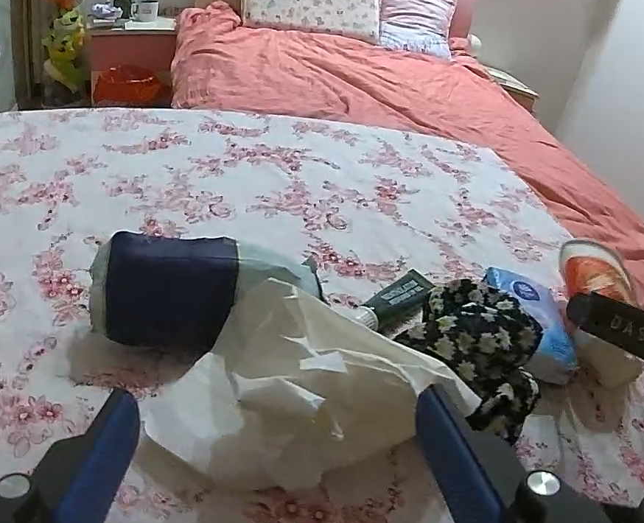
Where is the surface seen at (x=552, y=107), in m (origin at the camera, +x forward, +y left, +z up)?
(2.770, -1.630, 1.081)

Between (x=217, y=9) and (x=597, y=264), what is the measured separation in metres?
1.95

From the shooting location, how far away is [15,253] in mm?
213

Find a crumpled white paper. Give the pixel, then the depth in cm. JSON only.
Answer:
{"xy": [289, 391], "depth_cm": 13.5}

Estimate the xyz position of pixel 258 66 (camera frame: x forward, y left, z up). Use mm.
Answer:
(1340, 191, 620)

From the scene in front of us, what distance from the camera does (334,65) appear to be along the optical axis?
151.0 centimetres

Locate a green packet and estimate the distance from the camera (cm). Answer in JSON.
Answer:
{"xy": [399, 291], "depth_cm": 25.1}

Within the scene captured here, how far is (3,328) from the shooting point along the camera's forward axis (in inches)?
6.92

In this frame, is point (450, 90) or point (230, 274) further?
point (450, 90)

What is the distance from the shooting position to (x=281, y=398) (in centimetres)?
13.5

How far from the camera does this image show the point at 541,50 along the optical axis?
8.099 ft

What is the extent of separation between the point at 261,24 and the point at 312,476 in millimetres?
1970

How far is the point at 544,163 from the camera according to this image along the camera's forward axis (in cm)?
129.7

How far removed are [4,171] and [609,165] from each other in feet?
10.23

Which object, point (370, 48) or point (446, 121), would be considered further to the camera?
point (370, 48)

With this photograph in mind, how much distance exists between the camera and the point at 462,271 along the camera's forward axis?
0.968 feet

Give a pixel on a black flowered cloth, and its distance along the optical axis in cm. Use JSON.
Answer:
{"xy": [485, 339], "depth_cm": 18.1}

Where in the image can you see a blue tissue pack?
[534,309]

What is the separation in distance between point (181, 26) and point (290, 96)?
86.6 centimetres

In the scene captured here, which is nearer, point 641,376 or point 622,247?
point 641,376

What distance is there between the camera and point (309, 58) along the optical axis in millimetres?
1538
